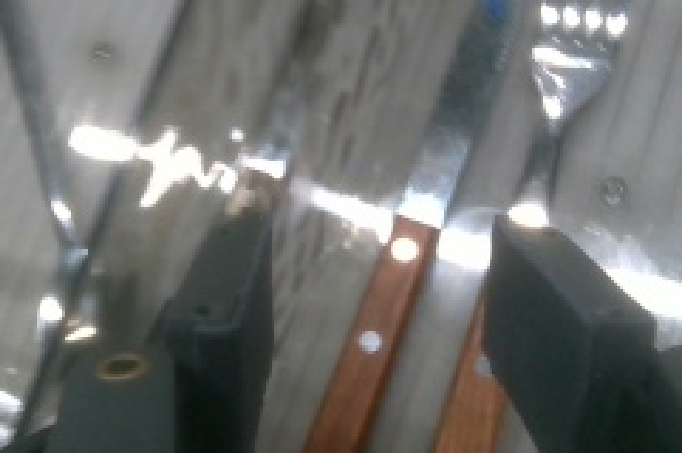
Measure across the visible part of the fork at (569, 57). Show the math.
True size ≈ 2.4 cm
Edges: (534, 52), (612, 65)
Size in the image = √((612 − 534)² + (65 − 52)²) = 79 px
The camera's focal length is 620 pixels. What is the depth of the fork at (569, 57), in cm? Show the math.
Distance = focal length × true size ÷ size in the image = 620 × 2.4 ÷ 79 = 18.8 cm
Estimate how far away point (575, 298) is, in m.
0.074
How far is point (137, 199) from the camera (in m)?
0.131
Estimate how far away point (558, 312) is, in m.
0.076
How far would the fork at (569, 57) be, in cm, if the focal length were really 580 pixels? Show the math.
Distance = focal length × true size ÷ size in the image = 580 × 2.4 ÷ 79 = 17.6 cm
